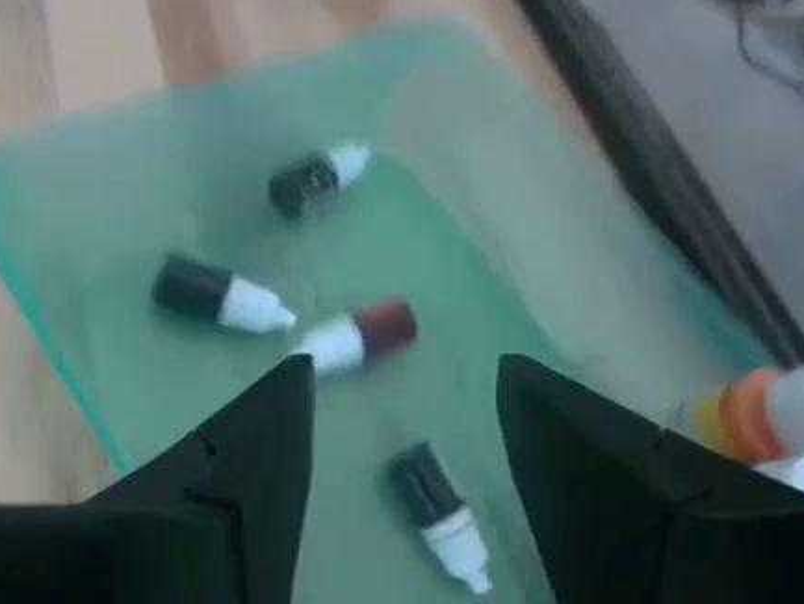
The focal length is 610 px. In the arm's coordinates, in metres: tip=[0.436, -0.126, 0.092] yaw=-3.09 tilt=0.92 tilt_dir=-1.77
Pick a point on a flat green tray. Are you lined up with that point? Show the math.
Flat green tray: at (106, 196)
Going straight down, the gripper lands at: (279, 483)
Gap right in the image ≈ -0.073 m
Gap up in the image ≈ 0.101 m
Image right, in the arm's axes = (cos(yaw), sin(yaw)) = (cos(-3.09), sin(-3.09)) = (-0.999, -0.052)
Image up, in the arm's axes = (-sin(yaw), cos(yaw)) = (0.052, -0.999)
Move = gap right × image right + gap up × image up = -0.073 × (-0.999, -0.052) + 0.101 × (0.052, -0.999) = (0.078, -0.097) m
Target = tip + move = (0.436, -0.126) + (0.078, -0.097) = (0.514, -0.223) m
Distance to move = √(0.078² + (-0.097)²) = 0.124 m
Lined up (within 0.02 m)? 0.124 ≥ 0.02, so no
